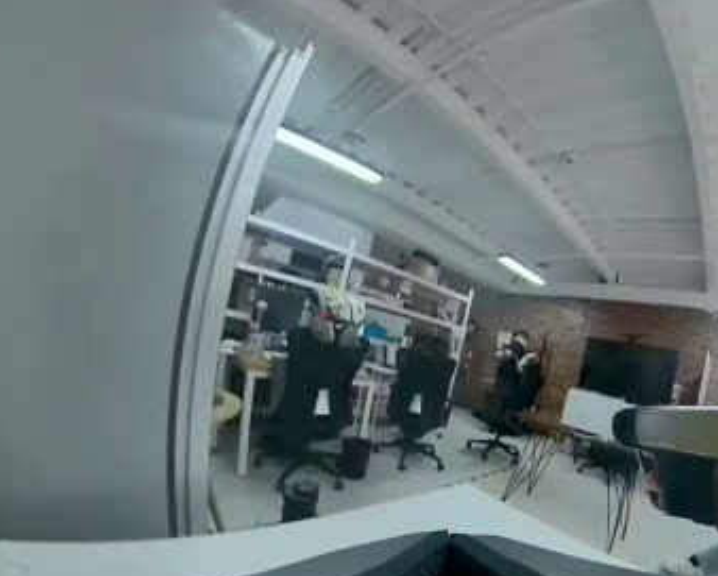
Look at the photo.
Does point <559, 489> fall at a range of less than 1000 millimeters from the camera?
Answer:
no
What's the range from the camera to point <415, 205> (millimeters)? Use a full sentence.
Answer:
The camera sees point <415, 205> at a depth of 4253 millimeters.
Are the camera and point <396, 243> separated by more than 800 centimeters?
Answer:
no
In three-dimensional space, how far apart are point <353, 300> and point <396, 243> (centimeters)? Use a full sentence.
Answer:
The vector from point <353, 300> to point <396, 243> has a length of 306.4 centimeters.
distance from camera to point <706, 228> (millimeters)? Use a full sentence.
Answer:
Point <706, 228> is at a depth of 1908 millimeters.
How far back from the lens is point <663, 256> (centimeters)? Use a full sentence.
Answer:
Along the camera's viewing axis, point <663, 256> is 280.3 centimeters out.
